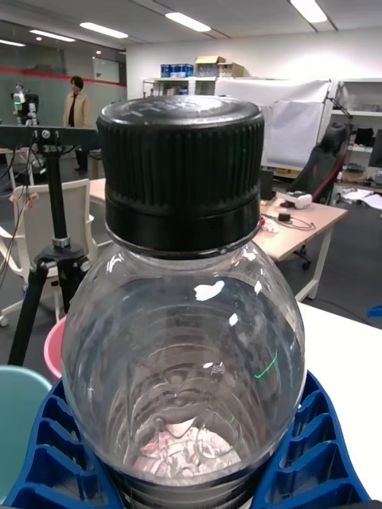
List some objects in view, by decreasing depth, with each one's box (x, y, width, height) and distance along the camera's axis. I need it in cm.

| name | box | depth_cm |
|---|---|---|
| cardboard box | [217, 63, 27, 15] | 633.9 |
| white shelf | [349, 146, 23, 7] | 549.9 |
| white shelf | [332, 110, 50, 8] | 536.5 |
| black gaming chair | [289, 123, 62, 147] | 271.5 |
| black monitor | [260, 169, 15, 31] | 224.2 |
| white office chair | [0, 179, 98, 147] | 174.4 |
| wooden desk | [90, 179, 257, 122] | 149.9 |
| black tripod | [8, 130, 81, 235] | 80.9 |
| pink bucket | [44, 317, 22, 64] | 38.1 |

